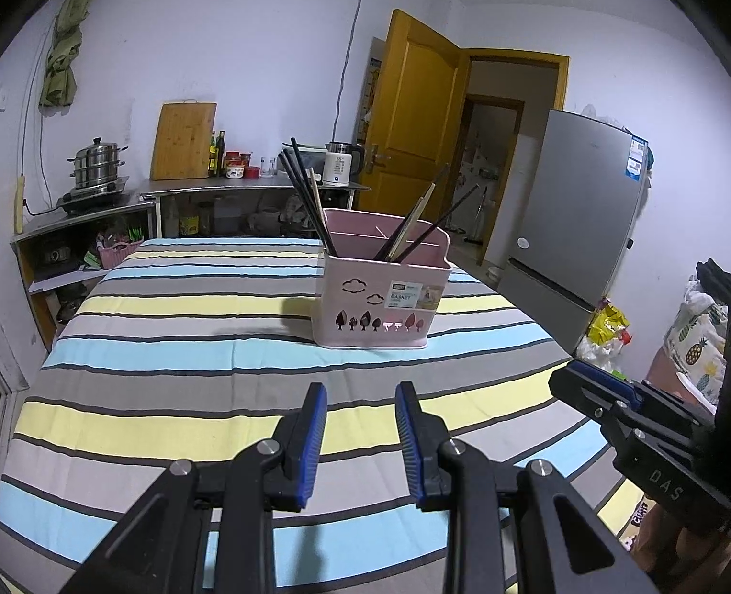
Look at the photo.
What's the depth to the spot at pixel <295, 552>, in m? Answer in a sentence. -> From the viewpoint of this photo, the spot at pixel <295, 552> is 0.133 meters away.
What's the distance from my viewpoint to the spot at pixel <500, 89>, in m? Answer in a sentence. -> Measured from the camera, the spot at pixel <500, 89> is 2.434 meters away.
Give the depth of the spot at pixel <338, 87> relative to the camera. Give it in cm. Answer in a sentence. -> From the viewpoint of this photo, the spot at pixel <338, 87> is 158.0 centimeters away.
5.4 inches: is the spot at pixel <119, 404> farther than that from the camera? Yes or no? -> yes
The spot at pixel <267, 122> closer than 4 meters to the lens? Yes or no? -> yes
